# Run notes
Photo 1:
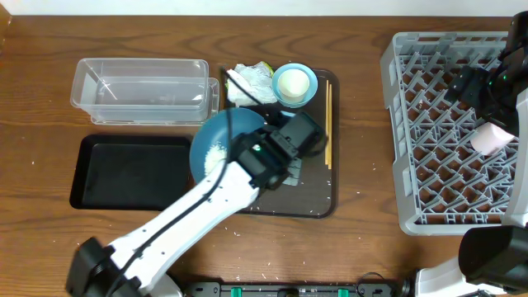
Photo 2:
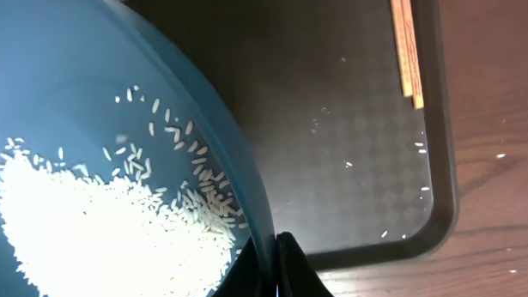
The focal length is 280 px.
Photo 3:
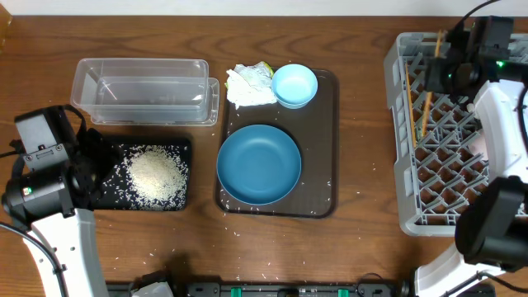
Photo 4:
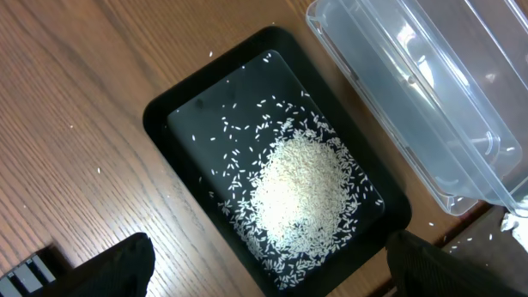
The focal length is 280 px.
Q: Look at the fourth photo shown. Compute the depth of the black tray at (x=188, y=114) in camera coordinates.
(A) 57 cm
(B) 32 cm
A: B
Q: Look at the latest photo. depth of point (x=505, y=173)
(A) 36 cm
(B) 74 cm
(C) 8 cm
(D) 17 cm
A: A
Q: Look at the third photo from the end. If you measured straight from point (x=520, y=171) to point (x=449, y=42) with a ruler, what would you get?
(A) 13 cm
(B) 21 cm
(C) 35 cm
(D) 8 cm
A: A
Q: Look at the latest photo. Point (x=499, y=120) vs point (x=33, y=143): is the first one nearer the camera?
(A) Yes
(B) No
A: B
